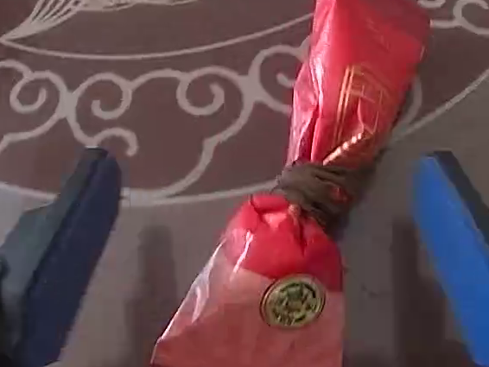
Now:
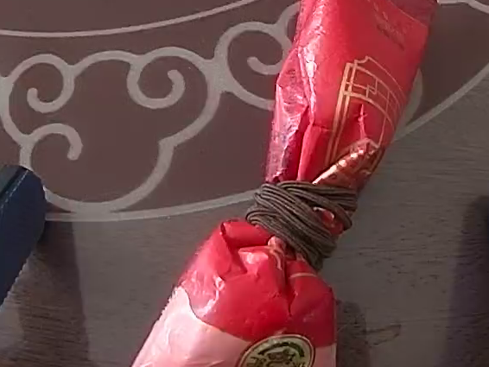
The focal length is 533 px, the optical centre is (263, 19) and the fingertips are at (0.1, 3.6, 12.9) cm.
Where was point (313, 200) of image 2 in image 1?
[323, 175]
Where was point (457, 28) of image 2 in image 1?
[452, 48]
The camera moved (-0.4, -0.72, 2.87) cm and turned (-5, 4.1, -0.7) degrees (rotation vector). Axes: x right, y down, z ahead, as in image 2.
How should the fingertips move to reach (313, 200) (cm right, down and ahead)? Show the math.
Match in image 1: (323, 175)
Lens distortion: small
With the camera's turn undone = (323, 175) rotated by (5, -4.1, 0.7) degrees = (282, 125)
Parallax in y = 125 − 200 = -75 px
Pixels from centre = 125 − 19 = 106 px
Depth = (focal length × move down − pixels from centre × move ahead) / parallax = (533 × (-0.72) − 106 × 2.87) / (-75) = (-383.76 − 304.22) / (-75) = -687.98 / (-75) = 9.2 cm
Right of the camera = (x − centre x) × depth / focal length = (313 − 263) × 9.2 / 533 = 0.9 cm
Down from the camera = (y − centre y) × depth / focal length = (200 − 19) × 9.2 / 533 = 3.1 cm
From the fingertips = (right, down, depth) − fingertips = (0.9, 3.1, 9.2) − (0.1, 3.6, 12.9) = (0.8, -0.5, -3.7) cm
Between the fingers? maybe
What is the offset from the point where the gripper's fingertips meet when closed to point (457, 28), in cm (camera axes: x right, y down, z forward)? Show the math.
Match in image 1: (452, 48)
Lens distortion: small
With the camera's turn undone = (452, 48) rotated by (5, -4.1, 0.7) degrees = (410, 3)
Parallax in x = 410 − 457 = -47 px
Pixels from centre = 410 − 263 = 147 px
Depth = (focal length × move right − pixels from centre × move ahead) / parallax = (533 × (-0.4) − 147 × 2.87) / (-47) = (-213.2 − 421.89) / (-47) = -635.09 / (-47) = 13.5 cm
Right of the camera ≈ 5.1 cm
Down from the camera ≈ 0.2 cm
From the fingertips = (right, down, depth) − fingertips = (5.1, 0.2, 13.5) − (0.1, 3.6, 12.9) = (5.0, -3.4, 0.6) cm
Between the fingers? no
